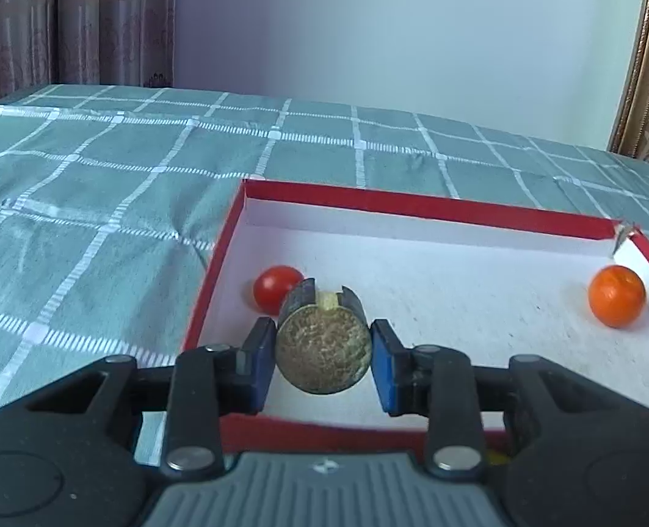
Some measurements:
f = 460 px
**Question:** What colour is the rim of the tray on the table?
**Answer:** The rim of the tray is red.

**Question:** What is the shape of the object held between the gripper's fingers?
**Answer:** Approximately round

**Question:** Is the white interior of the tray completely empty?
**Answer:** No, the tray is not empty.

**Question:** Compute the depth of the orange fruit located at (617, 297) in camera coordinates.
**Answer:** 0.256 metres

**Question:** Work out how far the orange fruit located at (617, 297) is from the surface at (605, 101).
**Answer:** 0.967 metres

